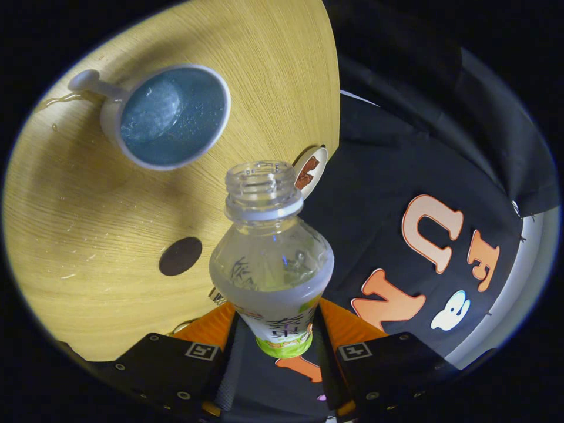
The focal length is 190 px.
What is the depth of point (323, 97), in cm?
41.0
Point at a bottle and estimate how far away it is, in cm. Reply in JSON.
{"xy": [272, 257], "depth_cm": 8.2}
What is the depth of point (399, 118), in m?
0.719
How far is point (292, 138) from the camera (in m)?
0.443
